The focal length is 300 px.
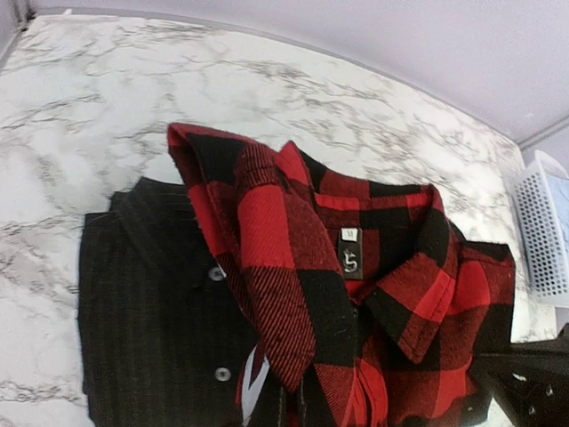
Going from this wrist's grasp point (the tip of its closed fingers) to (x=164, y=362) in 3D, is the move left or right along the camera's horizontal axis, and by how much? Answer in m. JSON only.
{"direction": "left", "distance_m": 0.101}

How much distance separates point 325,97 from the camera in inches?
15.82

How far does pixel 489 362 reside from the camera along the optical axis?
0.520 feet

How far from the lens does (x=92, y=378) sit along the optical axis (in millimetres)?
182

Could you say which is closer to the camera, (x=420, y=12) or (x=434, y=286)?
(x=434, y=286)

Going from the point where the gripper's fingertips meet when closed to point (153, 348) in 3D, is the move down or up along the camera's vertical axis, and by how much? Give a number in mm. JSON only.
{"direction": "down", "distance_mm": 50}

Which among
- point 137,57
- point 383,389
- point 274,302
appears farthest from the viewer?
point 137,57

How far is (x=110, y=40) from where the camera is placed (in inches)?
11.86

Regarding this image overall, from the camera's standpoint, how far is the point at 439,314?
173 mm

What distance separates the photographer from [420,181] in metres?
0.43

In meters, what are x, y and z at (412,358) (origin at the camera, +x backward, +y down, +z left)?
(-0.163, 0.087, -0.076)

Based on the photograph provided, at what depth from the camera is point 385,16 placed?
1.262 ft

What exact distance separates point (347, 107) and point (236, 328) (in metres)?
0.34

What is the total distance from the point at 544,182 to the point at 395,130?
34.3 centimetres

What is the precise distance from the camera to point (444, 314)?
0.17 m

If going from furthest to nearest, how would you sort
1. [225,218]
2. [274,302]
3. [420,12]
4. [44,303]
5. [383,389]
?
1. [420,12]
2. [44,303]
3. [383,389]
4. [225,218]
5. [274,302]

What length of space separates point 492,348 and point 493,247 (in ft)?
0.24

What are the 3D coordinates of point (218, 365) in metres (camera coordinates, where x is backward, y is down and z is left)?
(-0.221, 0.119, 0.059)

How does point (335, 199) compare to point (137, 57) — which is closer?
point (335, 199)

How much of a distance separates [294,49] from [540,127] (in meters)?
0.73

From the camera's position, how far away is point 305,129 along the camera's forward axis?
0.37m

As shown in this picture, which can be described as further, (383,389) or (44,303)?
(44,303)

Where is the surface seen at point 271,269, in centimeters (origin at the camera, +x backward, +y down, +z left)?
(-9.9, 1.7, 0.6)

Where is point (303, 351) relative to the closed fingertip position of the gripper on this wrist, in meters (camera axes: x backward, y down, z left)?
(0.006, -0.012, -0.003)

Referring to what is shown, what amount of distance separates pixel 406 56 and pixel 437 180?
234 millimetres

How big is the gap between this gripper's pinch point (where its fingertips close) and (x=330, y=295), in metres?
0.03

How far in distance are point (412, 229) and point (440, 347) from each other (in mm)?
86
